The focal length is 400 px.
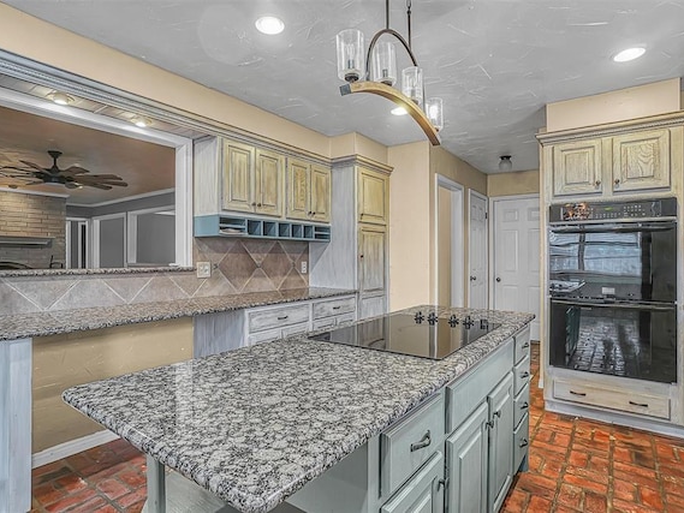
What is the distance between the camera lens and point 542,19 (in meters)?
2.08

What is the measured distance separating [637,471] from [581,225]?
162 cm

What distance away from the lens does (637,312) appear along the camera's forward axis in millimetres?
2746

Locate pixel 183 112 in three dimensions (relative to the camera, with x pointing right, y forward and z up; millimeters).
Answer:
(-1084, 2732, 987)

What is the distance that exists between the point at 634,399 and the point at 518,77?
2409 mm

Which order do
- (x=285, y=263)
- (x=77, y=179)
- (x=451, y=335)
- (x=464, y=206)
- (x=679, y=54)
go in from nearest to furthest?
(x=451, y=335) < (x=679, y=54) < (x=77, y=179) < (x=285, y=263) < (x=464, y=206)

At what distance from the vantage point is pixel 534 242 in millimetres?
5432

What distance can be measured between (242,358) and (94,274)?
171 cm

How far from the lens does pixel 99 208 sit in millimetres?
2980

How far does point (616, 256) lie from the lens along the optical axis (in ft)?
9.26

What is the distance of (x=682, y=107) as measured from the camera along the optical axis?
2.96 meters

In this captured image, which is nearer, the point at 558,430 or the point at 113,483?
the point at 113,483

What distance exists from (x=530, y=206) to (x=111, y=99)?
5.04 m

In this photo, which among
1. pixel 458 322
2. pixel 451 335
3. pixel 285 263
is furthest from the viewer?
pixel 285 263

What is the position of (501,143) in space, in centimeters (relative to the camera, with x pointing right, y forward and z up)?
(171, 425, 121)

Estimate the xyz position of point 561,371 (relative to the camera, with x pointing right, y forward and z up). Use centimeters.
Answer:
(171, 308, -89)

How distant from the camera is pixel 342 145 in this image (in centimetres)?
401

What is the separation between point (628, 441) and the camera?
2.66 m

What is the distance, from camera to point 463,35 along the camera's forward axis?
2225 millimetres

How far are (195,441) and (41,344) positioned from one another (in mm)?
2152

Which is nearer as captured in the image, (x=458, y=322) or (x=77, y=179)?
(x=458, y=322)

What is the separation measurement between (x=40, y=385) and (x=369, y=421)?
2.38 m
